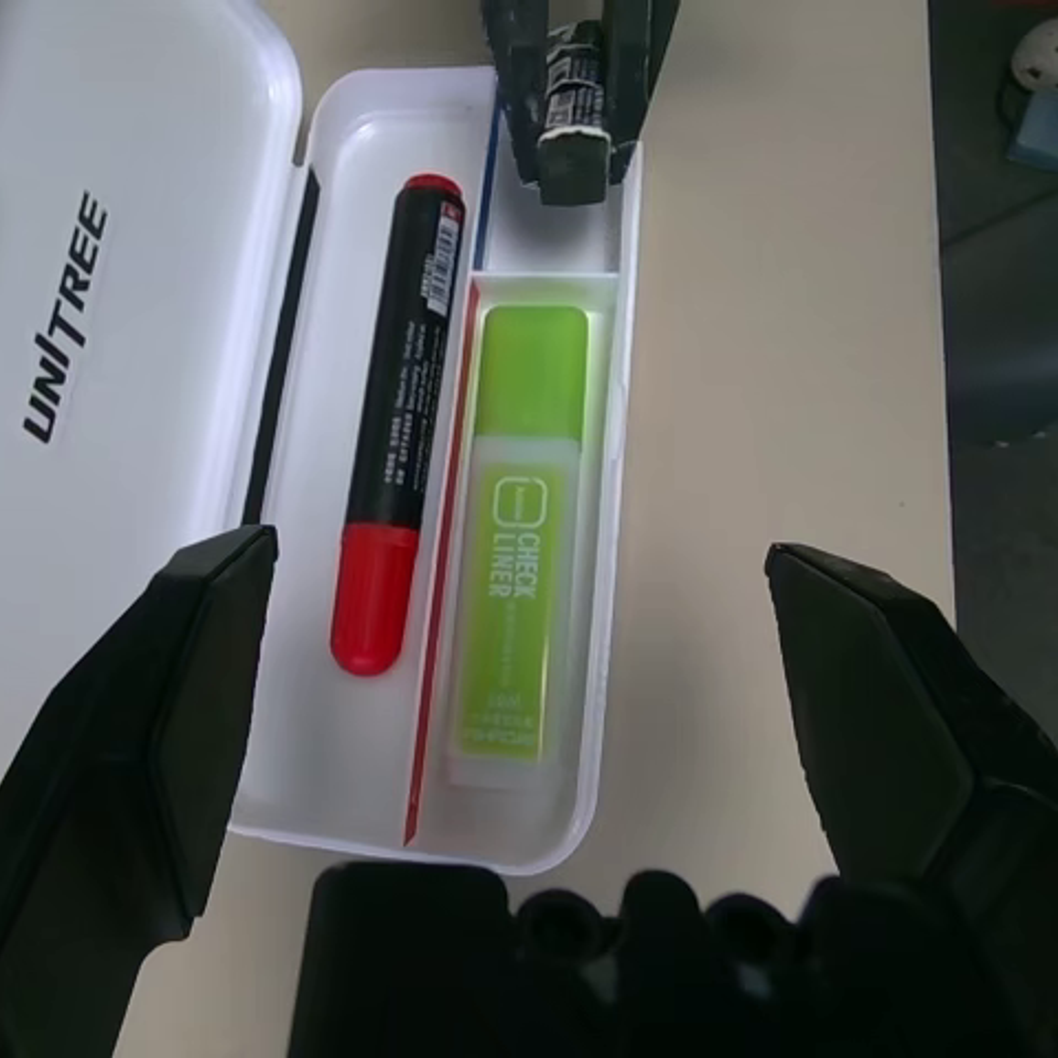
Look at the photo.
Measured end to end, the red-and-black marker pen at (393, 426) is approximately 125 mm.
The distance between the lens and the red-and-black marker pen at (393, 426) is 200 mm.
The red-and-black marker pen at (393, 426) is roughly 16 mm across.
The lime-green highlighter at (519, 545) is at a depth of 191 mm.
